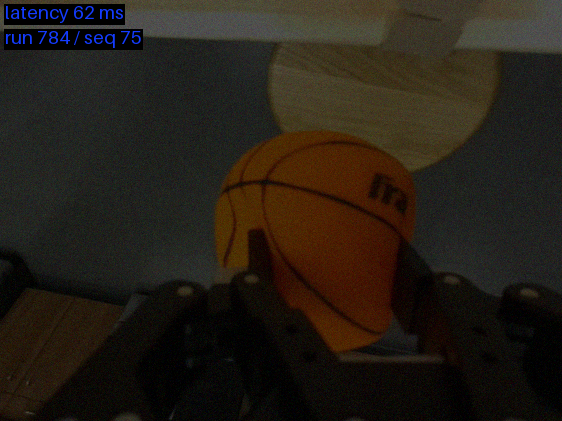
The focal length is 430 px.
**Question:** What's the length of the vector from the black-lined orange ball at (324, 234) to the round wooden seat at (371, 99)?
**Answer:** ~0.57 m

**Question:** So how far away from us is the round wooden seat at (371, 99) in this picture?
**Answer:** ~0.68 m

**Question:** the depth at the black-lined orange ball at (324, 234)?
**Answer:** ~0.15 m

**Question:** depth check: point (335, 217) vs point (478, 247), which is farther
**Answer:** Point (478, 247)

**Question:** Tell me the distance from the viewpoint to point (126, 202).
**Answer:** ~1.97 m

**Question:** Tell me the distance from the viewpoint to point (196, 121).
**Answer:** ~1.57 m

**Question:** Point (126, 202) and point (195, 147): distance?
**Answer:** ~0.55 m

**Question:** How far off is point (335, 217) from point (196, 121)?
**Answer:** ~1.50 m

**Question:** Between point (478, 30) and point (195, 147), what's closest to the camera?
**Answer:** Point (478, 30)

